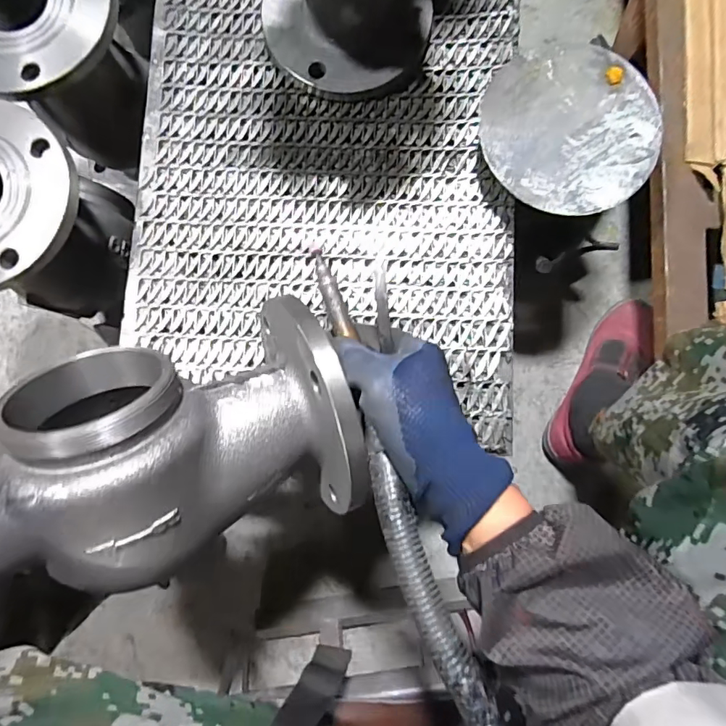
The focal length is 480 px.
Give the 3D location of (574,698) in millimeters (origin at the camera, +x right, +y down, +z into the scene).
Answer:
(100, 158, 224)

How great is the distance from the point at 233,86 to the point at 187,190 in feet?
0.403

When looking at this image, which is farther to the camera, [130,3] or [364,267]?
[130,3]

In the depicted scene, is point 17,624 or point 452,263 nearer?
point 17,624

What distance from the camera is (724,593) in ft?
0.840

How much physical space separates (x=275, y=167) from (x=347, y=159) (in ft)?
0.247

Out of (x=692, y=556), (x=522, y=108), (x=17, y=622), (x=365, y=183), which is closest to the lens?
(x=692, y=556)

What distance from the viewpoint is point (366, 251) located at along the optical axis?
0.484 m

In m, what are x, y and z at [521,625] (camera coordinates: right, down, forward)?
(0.081, 0.135, 0.245)

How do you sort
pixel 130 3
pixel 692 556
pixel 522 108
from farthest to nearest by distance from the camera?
pixel 130 3 → pixel 522 108 → pixel 692 556

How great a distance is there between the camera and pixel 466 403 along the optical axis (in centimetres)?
46.0

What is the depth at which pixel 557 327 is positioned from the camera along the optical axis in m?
0.665

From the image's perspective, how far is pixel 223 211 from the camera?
0.494m

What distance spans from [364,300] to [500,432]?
7.25 inches

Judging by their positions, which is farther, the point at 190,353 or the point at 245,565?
the point at 245,565

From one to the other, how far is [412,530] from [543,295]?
46.5 cm

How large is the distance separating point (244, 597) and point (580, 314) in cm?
60.5

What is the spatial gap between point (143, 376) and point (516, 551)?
9.88 inches

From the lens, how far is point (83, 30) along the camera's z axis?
1.401 feet

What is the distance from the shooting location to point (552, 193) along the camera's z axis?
438 millimetres

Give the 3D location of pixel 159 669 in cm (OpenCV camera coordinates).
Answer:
(-27.1, 40.9, 63.4)

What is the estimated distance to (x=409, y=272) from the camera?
0.482 meters

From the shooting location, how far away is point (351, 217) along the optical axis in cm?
48.8
